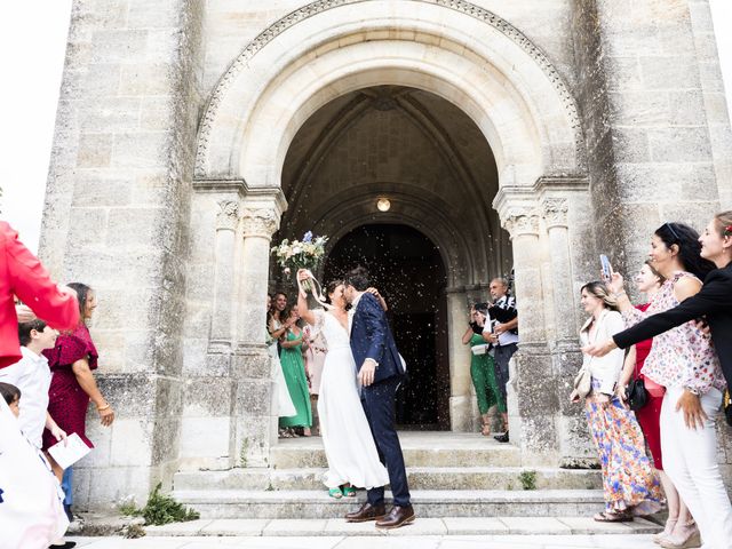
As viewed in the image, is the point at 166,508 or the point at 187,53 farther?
the point at 187,53

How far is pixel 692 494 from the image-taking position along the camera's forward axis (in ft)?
9.42

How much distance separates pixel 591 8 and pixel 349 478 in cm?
495

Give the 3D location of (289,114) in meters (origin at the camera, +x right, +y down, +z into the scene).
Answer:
(-0.81, -1.69, 5.75)

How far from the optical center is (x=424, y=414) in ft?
40.0

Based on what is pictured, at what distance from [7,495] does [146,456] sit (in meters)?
2.50

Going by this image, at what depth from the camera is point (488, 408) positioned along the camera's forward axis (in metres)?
6.93

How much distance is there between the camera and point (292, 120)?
5824 millimetres

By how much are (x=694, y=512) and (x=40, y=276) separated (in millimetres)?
3310

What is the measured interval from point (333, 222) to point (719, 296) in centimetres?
814

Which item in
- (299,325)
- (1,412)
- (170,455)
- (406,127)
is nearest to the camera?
(1,412)

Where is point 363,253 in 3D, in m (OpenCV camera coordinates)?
(-0.06, -0.47, 12.12)

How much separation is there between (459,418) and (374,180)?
15.3 feet

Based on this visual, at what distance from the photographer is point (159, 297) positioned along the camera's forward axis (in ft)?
15.1

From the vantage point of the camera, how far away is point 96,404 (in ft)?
13.3

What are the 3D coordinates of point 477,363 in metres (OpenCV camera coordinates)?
(1.44, 1.14, 7.00)

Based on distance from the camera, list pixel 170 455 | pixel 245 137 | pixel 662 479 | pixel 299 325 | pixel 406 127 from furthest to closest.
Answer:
pixel 406 127 > pixel 299 325 > pixel 245 137 > pixel 170 455 > pixel 662 479

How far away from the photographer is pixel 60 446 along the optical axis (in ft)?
11.7

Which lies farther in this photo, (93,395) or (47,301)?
(93,395)

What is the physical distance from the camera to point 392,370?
13.2ft

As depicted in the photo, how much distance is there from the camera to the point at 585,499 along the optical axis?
4.17 meters

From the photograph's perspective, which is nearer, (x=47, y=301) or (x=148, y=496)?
(x=47, y=301)

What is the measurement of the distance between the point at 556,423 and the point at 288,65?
4.46 meters
